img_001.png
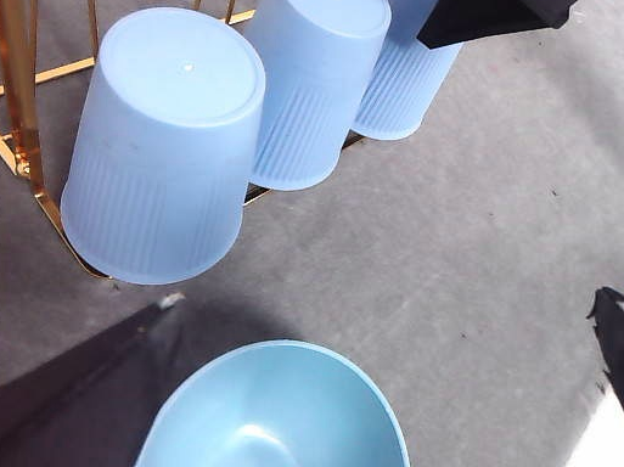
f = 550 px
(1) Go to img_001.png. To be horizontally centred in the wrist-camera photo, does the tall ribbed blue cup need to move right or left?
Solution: left
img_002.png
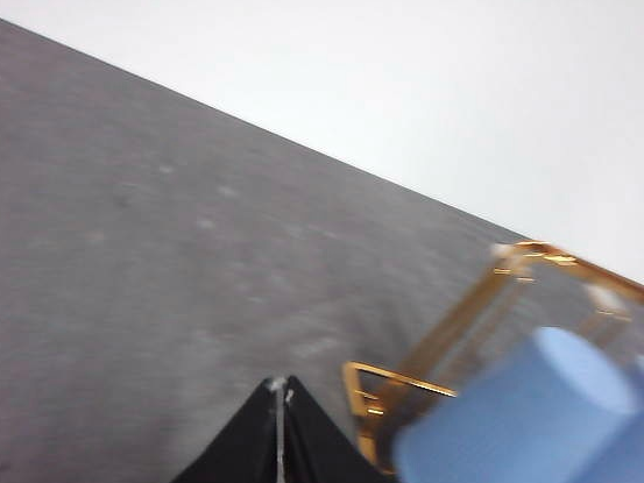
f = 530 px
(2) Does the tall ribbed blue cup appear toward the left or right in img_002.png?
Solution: right
